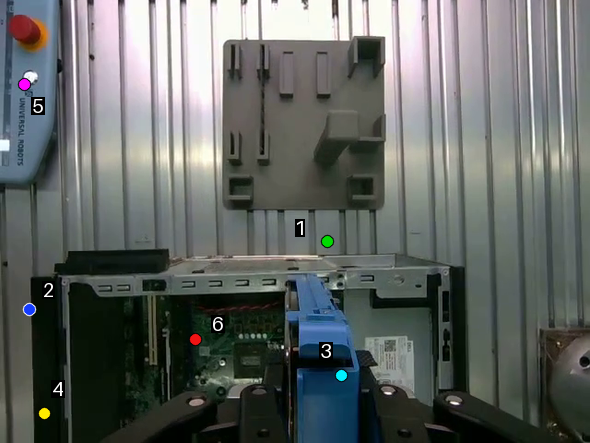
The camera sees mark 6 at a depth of 45.6 cm.
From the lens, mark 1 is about 47.6 cm away.
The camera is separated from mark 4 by 29.5 cm.
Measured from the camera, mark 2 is 46.8 cm away.
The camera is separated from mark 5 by 42.8 cm.
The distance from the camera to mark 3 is 12.7 cm.
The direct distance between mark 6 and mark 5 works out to 36.7 cm.
